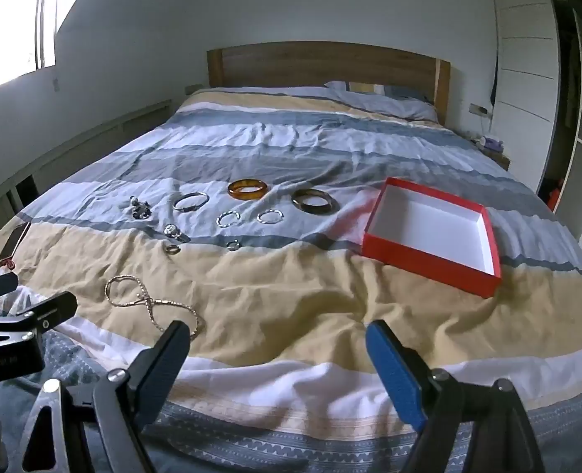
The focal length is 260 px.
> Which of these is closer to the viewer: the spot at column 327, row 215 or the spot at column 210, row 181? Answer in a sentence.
It looks like the spot at column 327, row 215 is nearer.
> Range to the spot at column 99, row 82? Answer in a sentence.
I'd say 1078 millimetres.
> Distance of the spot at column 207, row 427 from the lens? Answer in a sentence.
Its depth is about 146 millimetres.
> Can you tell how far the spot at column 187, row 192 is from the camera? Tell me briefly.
494 millimetres from the camera.
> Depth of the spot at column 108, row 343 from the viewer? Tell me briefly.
Looks like 211 millimetres.
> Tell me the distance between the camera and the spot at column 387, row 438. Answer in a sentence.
I'd estimate 144 millimetres.
